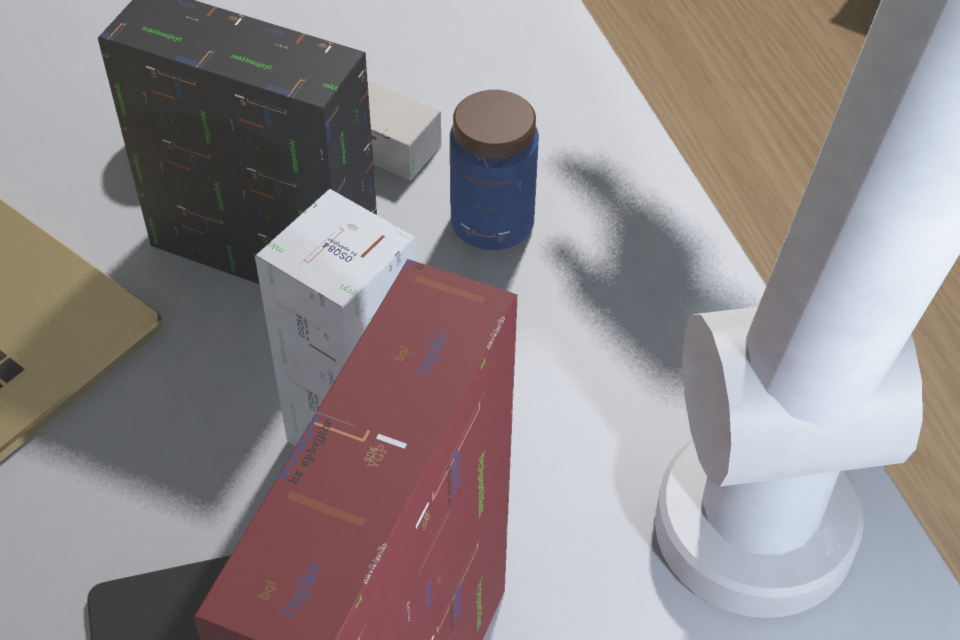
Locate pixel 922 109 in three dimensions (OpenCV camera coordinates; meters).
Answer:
(0.170, -0.081, 0.558)

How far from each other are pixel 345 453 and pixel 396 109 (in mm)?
562

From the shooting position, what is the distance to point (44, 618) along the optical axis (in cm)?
91.8

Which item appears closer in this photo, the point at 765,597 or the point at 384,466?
the point at 384,466

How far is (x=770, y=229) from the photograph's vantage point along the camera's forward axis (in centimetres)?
201.9

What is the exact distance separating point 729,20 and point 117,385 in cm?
151.7

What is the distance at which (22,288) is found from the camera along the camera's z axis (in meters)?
1.071

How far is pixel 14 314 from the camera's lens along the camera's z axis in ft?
3.464

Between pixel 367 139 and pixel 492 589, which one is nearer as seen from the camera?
pixel 492 589

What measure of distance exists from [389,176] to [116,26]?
0.904ft

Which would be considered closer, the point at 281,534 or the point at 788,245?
the point at 281,534

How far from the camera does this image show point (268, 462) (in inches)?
39.05

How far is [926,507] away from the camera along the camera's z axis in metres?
1.740

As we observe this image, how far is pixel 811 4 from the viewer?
232.4cm

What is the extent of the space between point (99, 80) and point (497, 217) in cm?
39.0

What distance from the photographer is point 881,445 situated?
80.4 centimetres

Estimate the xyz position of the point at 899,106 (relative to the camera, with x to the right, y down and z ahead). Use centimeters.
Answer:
(16.3, -8.3, 56.4)
